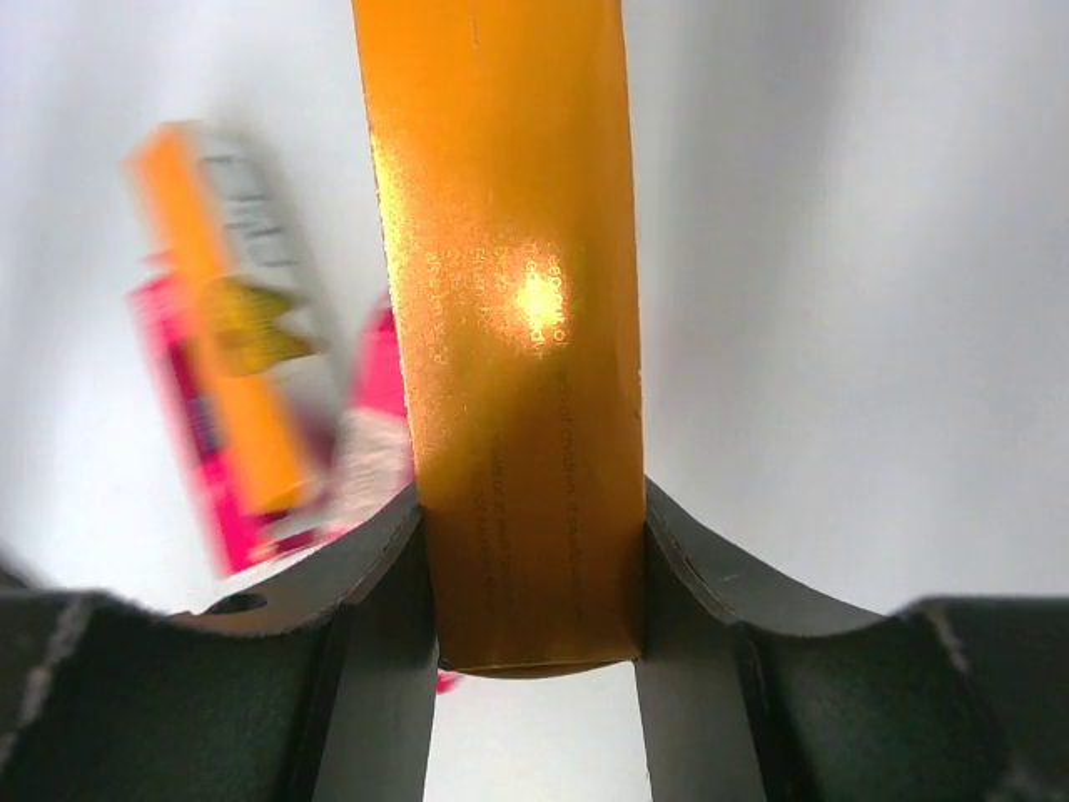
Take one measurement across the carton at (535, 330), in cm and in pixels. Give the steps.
True span ≈ 3.8 cm
Edge pixels: (399, 342), (639, 321)
Span in pixels = √((639 − 399)² + (342 − 321)²) = 241 px
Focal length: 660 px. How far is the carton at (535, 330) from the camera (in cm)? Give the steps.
Depth = focal length × true span ÷ span in pixels = 660 × 3.8 ÷ 241 = 10.4 cm
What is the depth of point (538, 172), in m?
0.098
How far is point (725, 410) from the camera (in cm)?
25.6
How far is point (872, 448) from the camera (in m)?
0.235
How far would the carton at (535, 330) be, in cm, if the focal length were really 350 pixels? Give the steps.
Depth = focal length × true span ÷ span in pixels = 350 × 3.8 ÷ 241 = 5.5 cm
